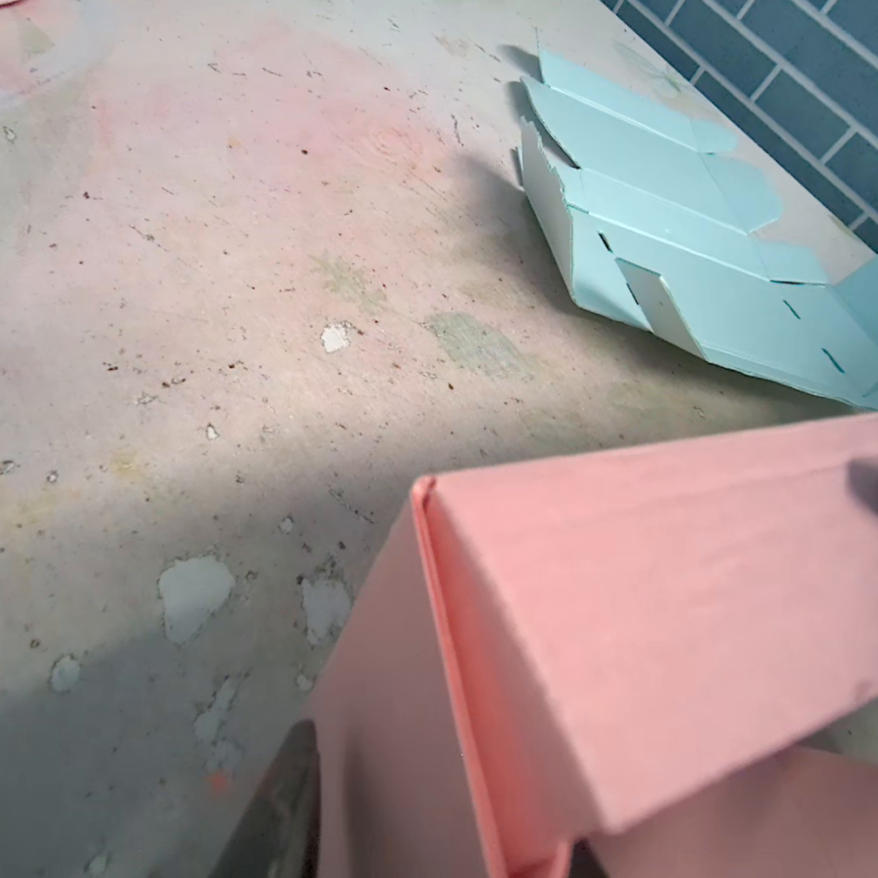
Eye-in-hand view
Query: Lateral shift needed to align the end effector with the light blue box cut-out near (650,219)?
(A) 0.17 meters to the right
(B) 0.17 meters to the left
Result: A
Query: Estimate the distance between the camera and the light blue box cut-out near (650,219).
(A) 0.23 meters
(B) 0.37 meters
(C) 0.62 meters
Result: B
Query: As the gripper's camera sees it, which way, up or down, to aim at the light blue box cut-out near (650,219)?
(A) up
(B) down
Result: A
